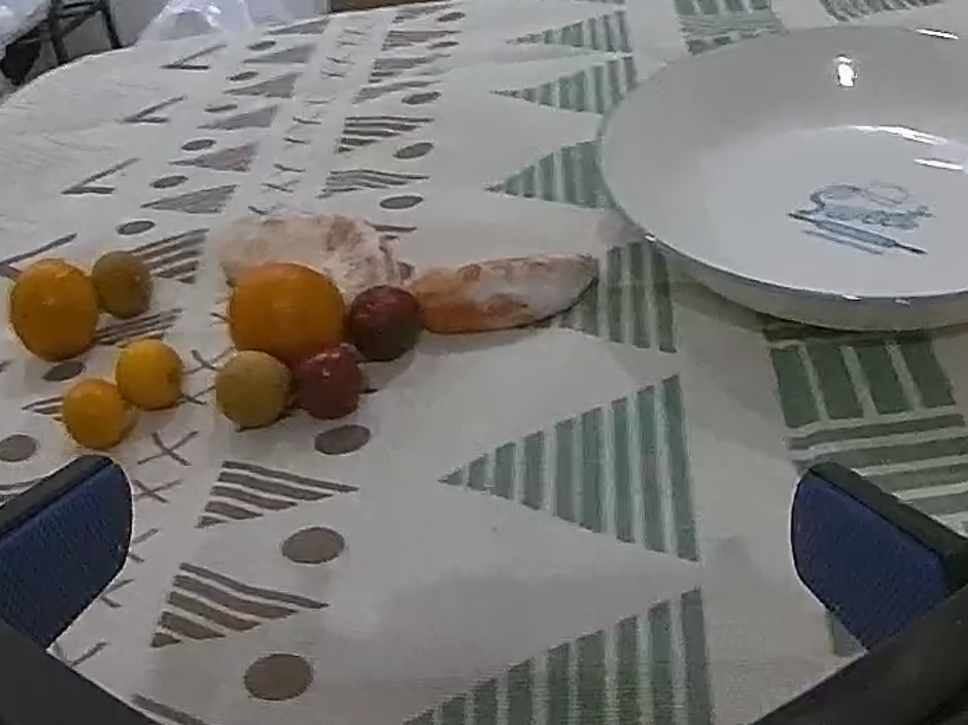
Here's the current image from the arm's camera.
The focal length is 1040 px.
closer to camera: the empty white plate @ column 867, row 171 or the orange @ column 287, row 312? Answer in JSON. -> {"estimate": "orange"}
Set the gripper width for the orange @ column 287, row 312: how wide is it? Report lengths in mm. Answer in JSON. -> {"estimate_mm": 42}
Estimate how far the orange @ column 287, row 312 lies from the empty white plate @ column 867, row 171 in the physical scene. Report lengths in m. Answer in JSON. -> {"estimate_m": 0.234}
